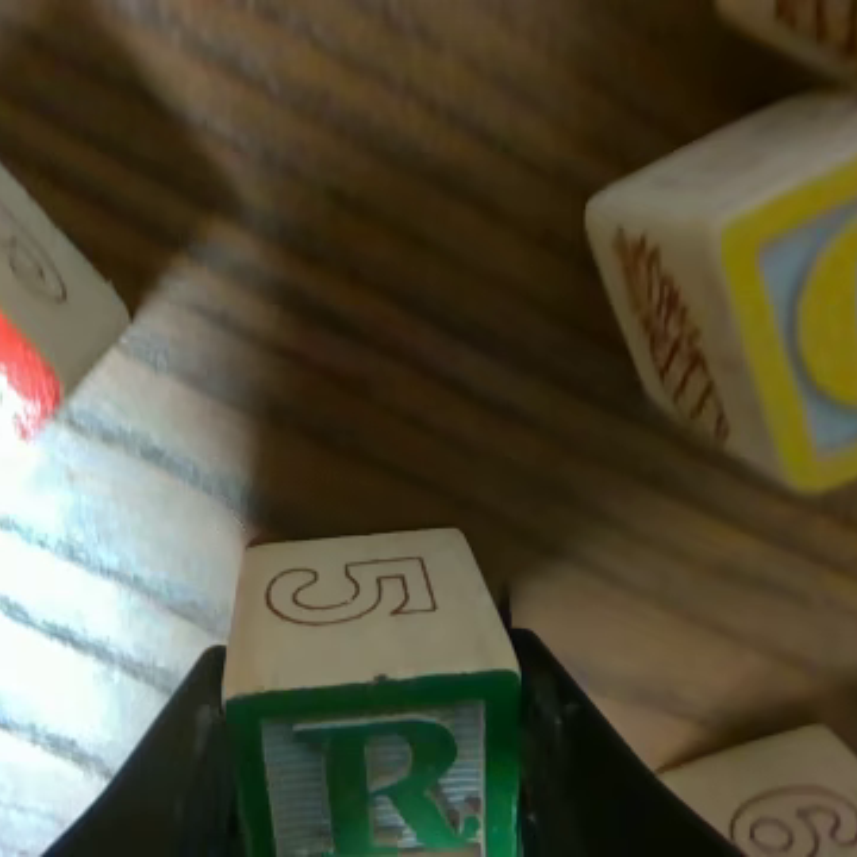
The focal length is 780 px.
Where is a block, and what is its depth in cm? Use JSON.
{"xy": [372, 665], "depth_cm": 7.7}
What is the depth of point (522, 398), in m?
0.100
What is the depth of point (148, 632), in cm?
10.6
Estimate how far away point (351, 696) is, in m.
0.074
